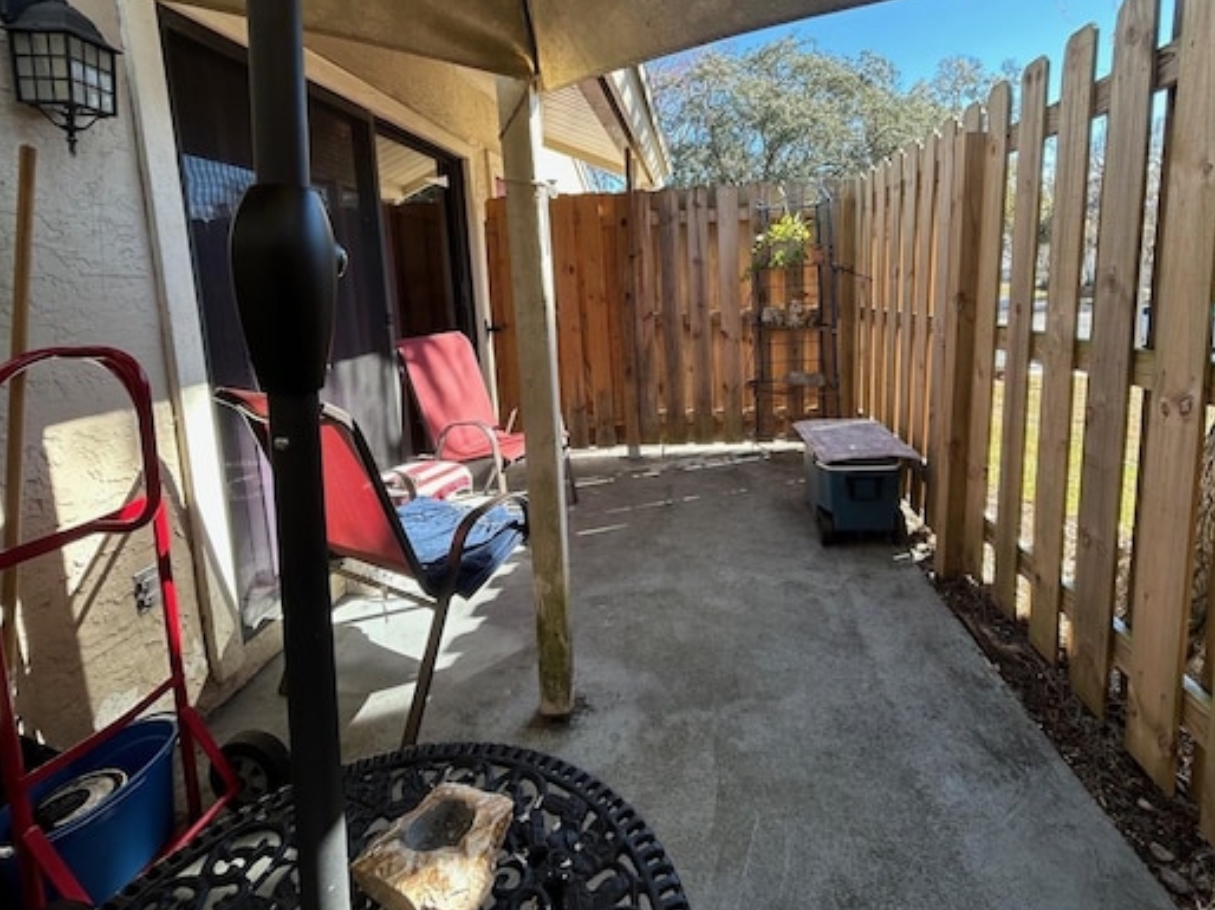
Q1. Farther one, the blue bucket or the bin lid?
A1. bin lid

